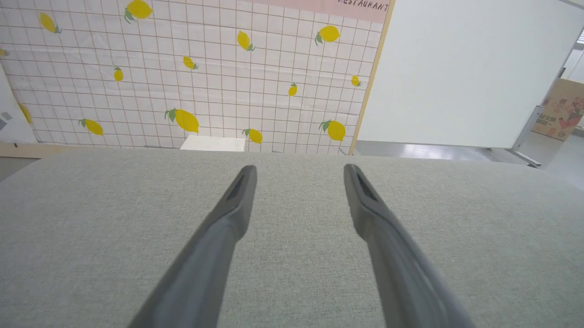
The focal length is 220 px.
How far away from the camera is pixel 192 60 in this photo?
2.411 ft

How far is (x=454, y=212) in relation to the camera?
0.990 ft

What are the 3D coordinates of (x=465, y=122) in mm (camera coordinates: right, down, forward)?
(950, -177, 1182)

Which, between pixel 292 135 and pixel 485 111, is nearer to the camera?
pixel 292 135

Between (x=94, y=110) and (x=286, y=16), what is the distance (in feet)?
2.459

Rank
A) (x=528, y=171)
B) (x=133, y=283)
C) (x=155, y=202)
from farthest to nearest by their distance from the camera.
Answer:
(x=528, y=171) > (x=155, y=202) > (x=133, y=283)

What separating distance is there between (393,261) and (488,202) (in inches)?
15.14

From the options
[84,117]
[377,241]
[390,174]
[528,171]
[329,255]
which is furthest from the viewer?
[84,117]

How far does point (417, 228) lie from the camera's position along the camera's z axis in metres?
0.267

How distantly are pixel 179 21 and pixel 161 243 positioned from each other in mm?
711

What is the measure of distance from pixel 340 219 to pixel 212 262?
223mm

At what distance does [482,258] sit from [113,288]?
365 mm

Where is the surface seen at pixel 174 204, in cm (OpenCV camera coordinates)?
(-13.6, 5.8, 26.0)

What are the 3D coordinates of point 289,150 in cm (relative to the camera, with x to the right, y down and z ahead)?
(-0.4, -2.3, 95.3)

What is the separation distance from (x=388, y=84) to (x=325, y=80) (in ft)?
1.272

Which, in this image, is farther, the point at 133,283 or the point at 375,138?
the point at 375,138

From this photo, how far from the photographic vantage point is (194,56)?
72.8 centimetres

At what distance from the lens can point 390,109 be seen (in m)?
1.091

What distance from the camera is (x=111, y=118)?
800 mm

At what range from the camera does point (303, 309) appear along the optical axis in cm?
17.7

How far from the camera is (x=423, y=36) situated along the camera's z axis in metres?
0.933

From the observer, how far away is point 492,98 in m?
1.124

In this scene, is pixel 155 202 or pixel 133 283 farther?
pixel 155 202
